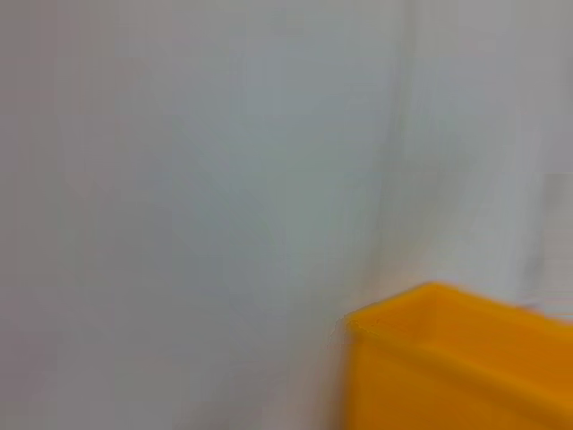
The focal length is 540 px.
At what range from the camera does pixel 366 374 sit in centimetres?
45.5

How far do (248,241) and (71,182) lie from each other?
0.127 metres

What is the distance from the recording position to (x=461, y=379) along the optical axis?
39.0 cm

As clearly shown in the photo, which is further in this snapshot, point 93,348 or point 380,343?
point 380,343

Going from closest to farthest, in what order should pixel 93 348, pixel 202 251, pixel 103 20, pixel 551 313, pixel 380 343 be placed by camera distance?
1. pixel 103 20
2. pixel 93 348
3. pixel 202 251
4. pixel 380 343
5. pixel 551 313

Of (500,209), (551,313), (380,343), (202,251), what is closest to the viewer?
(202,251)

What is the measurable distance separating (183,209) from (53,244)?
0.074 meters

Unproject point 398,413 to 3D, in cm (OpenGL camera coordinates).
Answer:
(9.4, -15.6, -43.7)

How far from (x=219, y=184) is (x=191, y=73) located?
0.066 meters

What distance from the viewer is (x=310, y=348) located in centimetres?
43.2

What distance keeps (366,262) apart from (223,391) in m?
0.164

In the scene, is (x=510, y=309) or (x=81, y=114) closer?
(x=81, y=114)

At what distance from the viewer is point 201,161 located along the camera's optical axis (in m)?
0.311

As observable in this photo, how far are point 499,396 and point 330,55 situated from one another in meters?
0.256

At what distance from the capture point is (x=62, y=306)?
0.273m

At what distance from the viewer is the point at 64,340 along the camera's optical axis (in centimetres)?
27.8

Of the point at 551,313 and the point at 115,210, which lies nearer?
the point at 115,210

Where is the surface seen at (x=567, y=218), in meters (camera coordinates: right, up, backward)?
(0.390, -0.001, -0.749)

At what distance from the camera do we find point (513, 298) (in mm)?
762

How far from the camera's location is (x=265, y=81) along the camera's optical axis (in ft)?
1.083

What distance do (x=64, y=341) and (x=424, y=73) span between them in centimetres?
34.0

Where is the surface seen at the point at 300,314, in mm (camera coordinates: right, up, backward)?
(15, -74, -413)

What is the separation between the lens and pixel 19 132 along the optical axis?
0.237 metres
